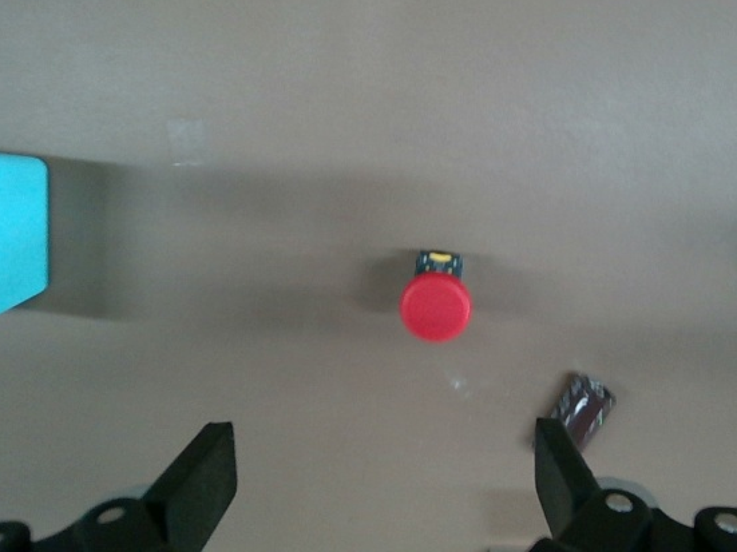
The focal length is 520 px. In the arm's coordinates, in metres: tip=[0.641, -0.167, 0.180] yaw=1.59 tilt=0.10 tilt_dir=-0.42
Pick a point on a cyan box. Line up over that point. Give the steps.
Cyan box: at (15, 231)
Spot straight below the gripper: (409, 316)
Gap right in the picture ~ -0.248 m
Gap up in the picture ~ 0.043 m
Picture right, in the arm's axes = (cos(yaw), sin(yaw)) = (cos(1.59), sin(1.59)) = (-0.019, 1.000)
Picture up, in the arm's axes = (-sin(yaw), cos(yaw)) = (-1.000, -0.019)
Move = gap right * picture right + gap up * picture up = -0.248 * (-0.019, 1.000) + 0.043 * (-1.000, -0.019) = (-0.038, -0.249) m
Goal = tip + move = (0.641, -0.167) + (-0.038, -0.249) = (0.603, -0.416) m
Length of the move = sqrt((-0.038)**2 + (-0.249)**2) = 0.252 m
Lined up already (within 0.02 m)? 0.252 >= 0.02, so no
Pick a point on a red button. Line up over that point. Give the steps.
Red button: at (434, 306)
Spot straight below the gripper: (409, 316)
Gap right in the picture ~ 0.013 m
Gap up in the picture ~ 0.006 m
Picture right, in the arm's axes = (cos(yaw), sin(yaw)) = (cos(1.59), sin(1.59)) = (-0.019, 1.000)
Picture up, in the arm's axes = (-sin(yaw), cos(yaw)) = (-1.000, -0.019)
Move = gap right * picture right + gap up * picture up = 0.013 * (-0.019, 1.000) + 0.006 * (-1.000, -0.019) = (-0.006, 0.013) m
Goal = tip + move = (0.641, -0.167) + (-0.006, 0.013) = (0.635, -0.154) m
Length of the move = sqrt((-0.006)**2 + 0.013**2) = 0.014 m
Lined up already (within 0.02 m)? 0.014 < 0.02, so yes
